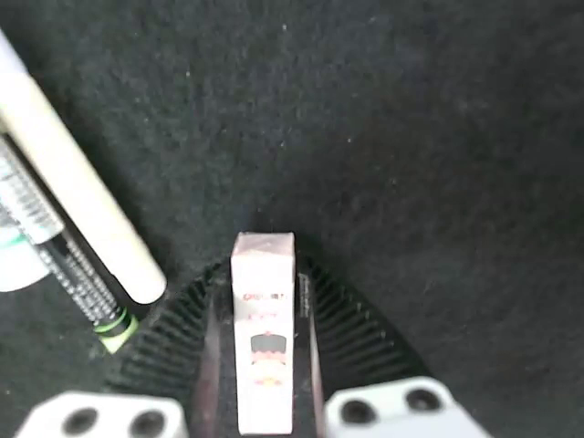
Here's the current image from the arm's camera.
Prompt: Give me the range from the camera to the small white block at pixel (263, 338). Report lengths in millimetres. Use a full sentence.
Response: Seen from the camera, the small white block at pixel (263, 338) lies at a depth of 125 millimetres.

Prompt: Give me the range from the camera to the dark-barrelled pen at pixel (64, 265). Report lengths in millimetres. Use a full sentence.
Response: Seen from the camera, the dark-barrelled pen at pixel (64, 265) lies at a depth of 123 millimetres.

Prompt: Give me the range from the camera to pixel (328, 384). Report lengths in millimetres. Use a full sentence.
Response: Seen from the camera, pixel (328, 384) lies at a depth of 86 millimetres.

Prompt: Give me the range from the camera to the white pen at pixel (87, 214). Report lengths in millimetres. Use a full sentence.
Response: Seen from the camera, the white pen at pixel (87, 214) lies at a depth of 120 millimetres.

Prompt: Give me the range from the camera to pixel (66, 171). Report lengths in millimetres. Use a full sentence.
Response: Seen from the camera, pixel (66, 171) lies at a depth of 115 millimetres.

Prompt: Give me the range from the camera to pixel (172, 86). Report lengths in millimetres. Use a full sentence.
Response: Seen from the camera, pixel (172, 86) lies at a depth of 107 millimetres.

